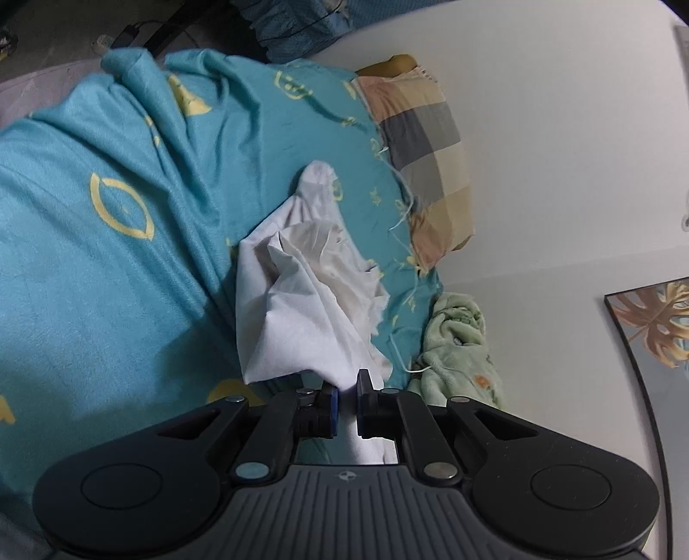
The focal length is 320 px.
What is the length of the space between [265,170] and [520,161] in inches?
46.75

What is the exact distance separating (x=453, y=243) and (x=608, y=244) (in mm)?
856

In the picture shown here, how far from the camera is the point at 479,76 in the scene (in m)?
0.943

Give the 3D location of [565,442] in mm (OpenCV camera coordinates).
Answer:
(54, 35, 61)

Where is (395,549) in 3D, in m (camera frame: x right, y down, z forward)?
(0.008, 0.040, 0.040)

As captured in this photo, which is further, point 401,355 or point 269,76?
point 401,355

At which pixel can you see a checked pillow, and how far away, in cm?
[426, 147], 96.0 cm

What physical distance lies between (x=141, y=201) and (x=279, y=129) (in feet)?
0.897

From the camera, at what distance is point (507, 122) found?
1.024m

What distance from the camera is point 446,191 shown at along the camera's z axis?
1.060 metres

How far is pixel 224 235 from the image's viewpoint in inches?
10.77

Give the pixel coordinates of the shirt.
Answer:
(302, 302)

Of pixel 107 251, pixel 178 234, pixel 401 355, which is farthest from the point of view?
pixel 401 355

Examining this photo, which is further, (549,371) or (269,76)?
(549,371)

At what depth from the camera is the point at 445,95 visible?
1026mm

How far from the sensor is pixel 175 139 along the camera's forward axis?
0.227m

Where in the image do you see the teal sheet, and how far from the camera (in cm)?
(108, 280), 17.3 cm

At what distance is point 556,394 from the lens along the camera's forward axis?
0.902 meters

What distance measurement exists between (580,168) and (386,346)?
1180 millimetres

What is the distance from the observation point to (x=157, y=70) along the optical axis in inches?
8.28

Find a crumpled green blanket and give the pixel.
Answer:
(461,345)
